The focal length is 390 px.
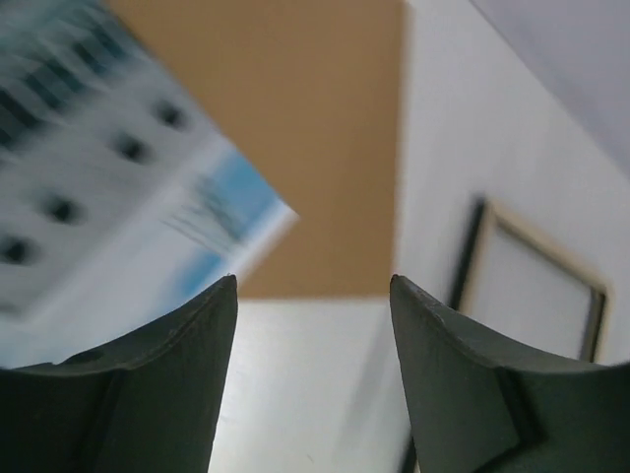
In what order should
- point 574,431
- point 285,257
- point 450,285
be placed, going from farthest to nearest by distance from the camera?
point 450,285
point 285,257
point 574,431

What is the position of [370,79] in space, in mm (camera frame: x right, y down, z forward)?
(52, -139, 355)

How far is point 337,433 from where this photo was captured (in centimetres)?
34.5

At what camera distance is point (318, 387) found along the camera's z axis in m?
0.334

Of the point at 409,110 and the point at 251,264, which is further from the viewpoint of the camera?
the point at 409,110

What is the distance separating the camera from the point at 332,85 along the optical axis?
1.099ft

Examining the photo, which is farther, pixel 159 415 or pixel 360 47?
pixel 360 47

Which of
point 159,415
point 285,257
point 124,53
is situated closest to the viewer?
point 159,415

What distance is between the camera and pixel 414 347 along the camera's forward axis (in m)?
0.114

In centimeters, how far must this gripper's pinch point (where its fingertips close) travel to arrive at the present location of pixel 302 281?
17.7

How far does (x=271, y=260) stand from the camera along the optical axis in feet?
1.017

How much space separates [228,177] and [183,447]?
223mm

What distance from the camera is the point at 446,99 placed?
1.323ft

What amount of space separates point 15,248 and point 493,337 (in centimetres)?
25.5

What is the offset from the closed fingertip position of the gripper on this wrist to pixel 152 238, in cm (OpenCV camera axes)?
(-10.9, -1.2, 11.4)

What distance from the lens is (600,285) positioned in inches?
22.84

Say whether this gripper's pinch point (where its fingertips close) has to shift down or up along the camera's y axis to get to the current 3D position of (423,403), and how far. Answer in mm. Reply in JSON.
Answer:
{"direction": "down", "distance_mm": 30}

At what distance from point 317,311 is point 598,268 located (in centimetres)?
49.4

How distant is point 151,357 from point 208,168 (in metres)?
0.225

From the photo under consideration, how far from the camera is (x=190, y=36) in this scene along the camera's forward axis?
276 mm

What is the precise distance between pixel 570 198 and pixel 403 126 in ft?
1.037

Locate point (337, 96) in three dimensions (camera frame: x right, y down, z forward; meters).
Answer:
(0.020, -0.118, 0.338)

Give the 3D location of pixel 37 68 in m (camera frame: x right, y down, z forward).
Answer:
(-0.164, -0.096, 0.232)

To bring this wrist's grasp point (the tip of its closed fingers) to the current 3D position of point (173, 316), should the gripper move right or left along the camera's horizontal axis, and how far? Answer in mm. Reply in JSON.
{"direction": "left", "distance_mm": 35}

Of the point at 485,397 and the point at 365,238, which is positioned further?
the point at 365,238

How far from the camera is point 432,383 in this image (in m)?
0.097
